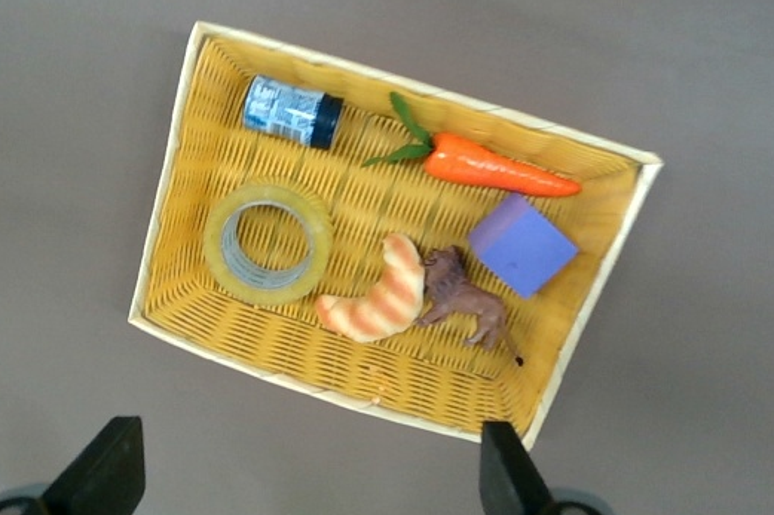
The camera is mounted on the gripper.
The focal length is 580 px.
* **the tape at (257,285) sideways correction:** Left by 7 cm.
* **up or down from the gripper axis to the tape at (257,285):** Down.
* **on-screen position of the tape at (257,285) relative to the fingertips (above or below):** Above.
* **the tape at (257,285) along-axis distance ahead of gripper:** 35 cm.
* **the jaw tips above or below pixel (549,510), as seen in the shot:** Above.
